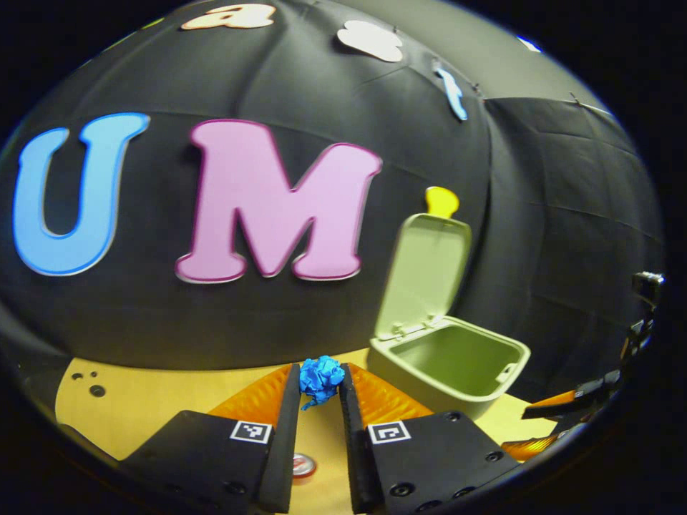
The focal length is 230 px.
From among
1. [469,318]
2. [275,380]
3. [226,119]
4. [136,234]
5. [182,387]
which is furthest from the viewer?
[469,318]

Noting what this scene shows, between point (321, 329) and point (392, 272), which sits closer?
point (392, 272)

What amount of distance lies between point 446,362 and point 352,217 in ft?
1.28

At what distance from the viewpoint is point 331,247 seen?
450 millimetres

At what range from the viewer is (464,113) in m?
0.63

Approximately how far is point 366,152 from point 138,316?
0.60 m

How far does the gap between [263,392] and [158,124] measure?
442 mm

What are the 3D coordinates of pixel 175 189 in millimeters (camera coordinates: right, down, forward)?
(-261, -126, 277)

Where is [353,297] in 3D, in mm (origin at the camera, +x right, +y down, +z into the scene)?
(25, 108, 531)

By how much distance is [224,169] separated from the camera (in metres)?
0.31

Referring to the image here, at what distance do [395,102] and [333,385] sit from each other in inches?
26.03

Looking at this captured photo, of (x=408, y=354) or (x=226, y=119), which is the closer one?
(x=226, y=119)

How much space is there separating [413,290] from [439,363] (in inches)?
9.07

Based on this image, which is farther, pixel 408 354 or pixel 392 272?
pixel 408 354

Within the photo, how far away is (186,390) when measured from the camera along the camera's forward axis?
35.0 centimetres

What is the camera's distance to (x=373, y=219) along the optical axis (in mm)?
496

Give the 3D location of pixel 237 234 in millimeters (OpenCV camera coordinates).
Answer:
(-177, -44, 352)

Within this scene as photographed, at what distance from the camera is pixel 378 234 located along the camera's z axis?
1.683ft

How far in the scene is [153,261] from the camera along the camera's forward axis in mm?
284

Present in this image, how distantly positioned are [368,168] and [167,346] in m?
0.61

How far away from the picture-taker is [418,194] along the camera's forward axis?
56.4 centimetres

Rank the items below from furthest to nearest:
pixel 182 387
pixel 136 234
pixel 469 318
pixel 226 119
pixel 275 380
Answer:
pixel 469 318, pixel 182 387, pixel 226 119, pixel 136 234, pixel 275 380

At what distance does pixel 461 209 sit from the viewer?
2.339 feet
